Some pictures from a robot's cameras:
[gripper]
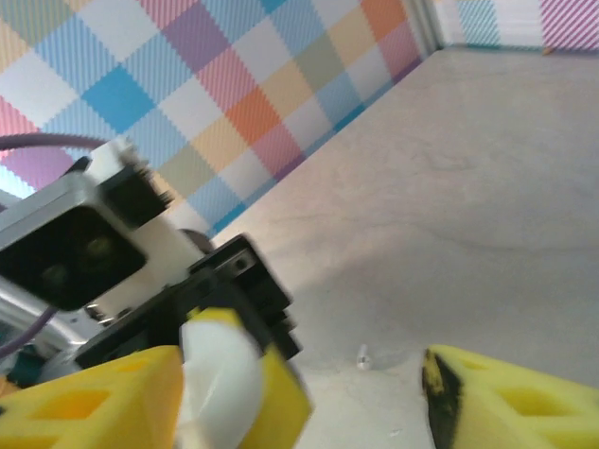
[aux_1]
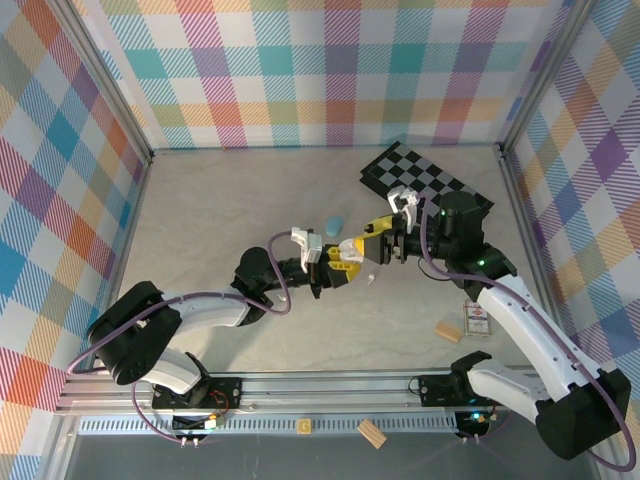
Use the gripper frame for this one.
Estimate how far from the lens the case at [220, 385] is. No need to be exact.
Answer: About 4 in.
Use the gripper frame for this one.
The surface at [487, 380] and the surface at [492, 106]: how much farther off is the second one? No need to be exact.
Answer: The gap is 20 in.
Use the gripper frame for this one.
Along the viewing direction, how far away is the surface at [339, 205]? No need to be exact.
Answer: The depth is 24 in.
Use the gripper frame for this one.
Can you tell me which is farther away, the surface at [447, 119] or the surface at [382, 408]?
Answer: The farther one is the surface at [447, 119].
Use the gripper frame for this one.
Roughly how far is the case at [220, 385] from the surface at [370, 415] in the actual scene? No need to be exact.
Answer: Somewhere around 12 in.
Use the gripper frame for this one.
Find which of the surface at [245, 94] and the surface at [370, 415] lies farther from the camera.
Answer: Probably the surface at [245, 94].
